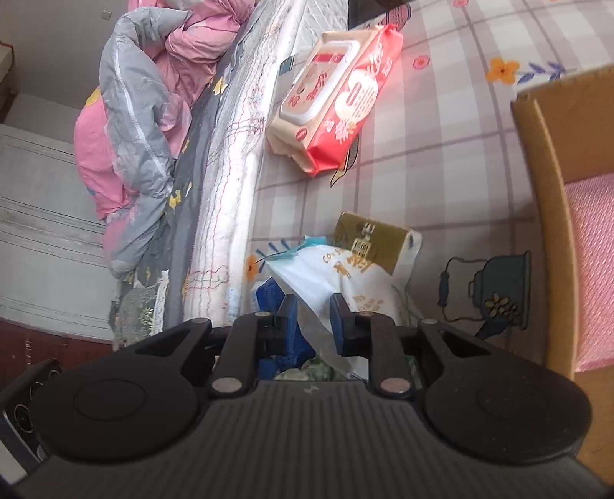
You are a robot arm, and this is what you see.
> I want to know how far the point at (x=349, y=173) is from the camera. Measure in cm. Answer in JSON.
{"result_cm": 30.0}
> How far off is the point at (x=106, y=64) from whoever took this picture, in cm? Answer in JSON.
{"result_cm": 55.1}
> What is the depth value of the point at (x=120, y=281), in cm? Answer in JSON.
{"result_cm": 123.1}
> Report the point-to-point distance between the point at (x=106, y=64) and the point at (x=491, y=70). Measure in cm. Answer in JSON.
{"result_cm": 89.7}
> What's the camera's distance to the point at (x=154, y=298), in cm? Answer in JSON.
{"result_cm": 56.0}
